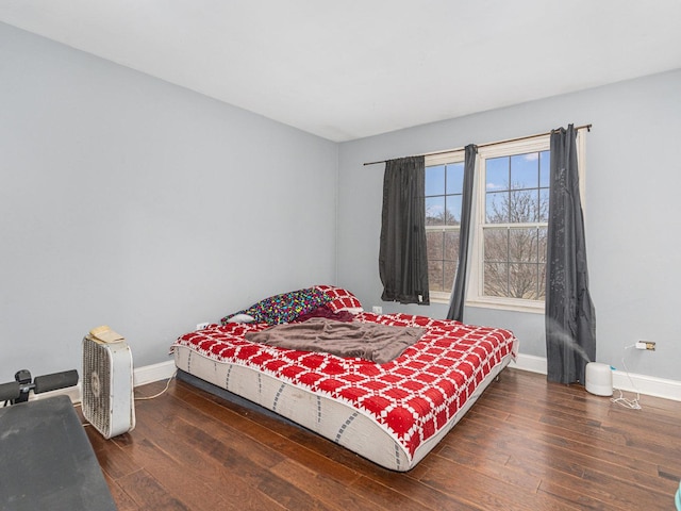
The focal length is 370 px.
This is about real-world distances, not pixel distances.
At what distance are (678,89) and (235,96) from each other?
3575 mm

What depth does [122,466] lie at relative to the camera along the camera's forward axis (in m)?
1.85

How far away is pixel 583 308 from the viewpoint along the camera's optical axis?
3053mm

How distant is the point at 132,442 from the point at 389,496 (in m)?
1.46

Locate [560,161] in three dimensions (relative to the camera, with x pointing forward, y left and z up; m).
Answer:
(3.16, -1.89, 0.81)

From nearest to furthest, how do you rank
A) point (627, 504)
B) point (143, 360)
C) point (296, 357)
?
point (627, 504)
point (296, 357)
point (143, 360)

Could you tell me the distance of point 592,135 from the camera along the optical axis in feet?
10.2

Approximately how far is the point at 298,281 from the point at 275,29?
2.62 m

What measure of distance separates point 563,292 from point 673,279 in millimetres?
734

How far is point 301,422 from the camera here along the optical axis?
2.16 meters

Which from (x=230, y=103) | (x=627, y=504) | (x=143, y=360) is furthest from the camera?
(x=230, y=103)

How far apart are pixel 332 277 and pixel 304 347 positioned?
216 centimetres

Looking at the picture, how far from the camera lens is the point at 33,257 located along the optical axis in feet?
7.95

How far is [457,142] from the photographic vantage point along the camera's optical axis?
3834 mm

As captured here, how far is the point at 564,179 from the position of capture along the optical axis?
313 cm

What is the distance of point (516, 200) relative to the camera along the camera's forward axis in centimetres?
357

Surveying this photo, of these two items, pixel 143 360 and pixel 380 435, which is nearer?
pixel 380 435

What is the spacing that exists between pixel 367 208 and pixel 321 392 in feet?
9.42

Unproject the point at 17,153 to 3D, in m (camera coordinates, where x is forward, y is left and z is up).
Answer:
(2.36, 2.08, 0.65)

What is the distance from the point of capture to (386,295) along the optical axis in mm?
4234

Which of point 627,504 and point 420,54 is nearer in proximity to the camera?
point 627,504

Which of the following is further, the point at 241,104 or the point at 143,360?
the point at 241,104

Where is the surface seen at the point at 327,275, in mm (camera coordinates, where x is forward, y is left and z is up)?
(4680, 170, -251)
